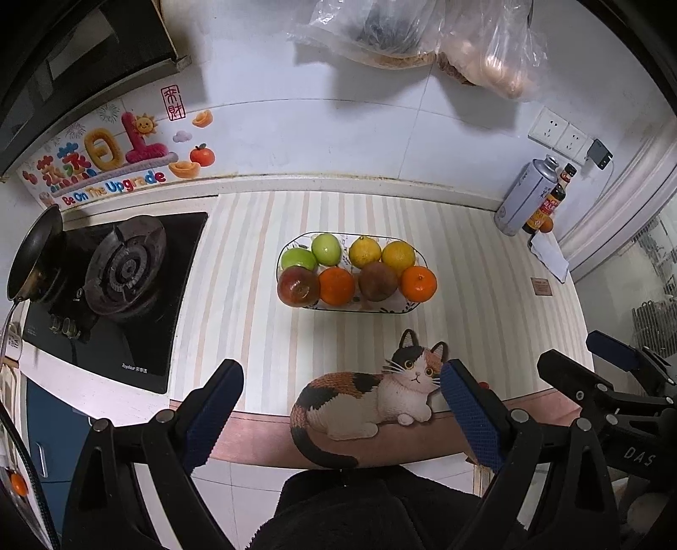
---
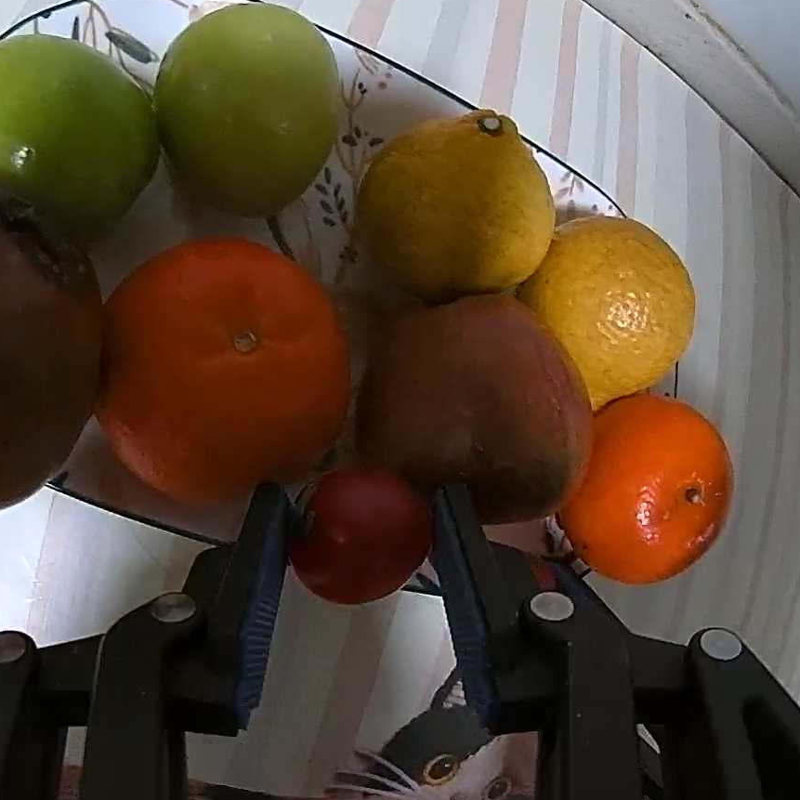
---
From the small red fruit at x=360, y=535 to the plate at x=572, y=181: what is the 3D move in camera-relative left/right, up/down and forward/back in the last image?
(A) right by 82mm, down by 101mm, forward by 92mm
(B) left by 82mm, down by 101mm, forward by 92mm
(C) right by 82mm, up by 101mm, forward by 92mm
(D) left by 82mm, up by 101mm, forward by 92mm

(C) right by 82mm, up by 101mm, forward by 92mm

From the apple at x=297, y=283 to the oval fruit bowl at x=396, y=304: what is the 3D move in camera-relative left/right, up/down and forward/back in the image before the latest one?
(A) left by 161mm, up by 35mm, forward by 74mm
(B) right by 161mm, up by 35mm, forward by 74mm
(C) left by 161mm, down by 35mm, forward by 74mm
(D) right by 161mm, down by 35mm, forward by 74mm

(D) right by 161mm, down by 35mm, forward by 74mm

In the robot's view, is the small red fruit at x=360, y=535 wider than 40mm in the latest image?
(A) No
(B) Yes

(A) No

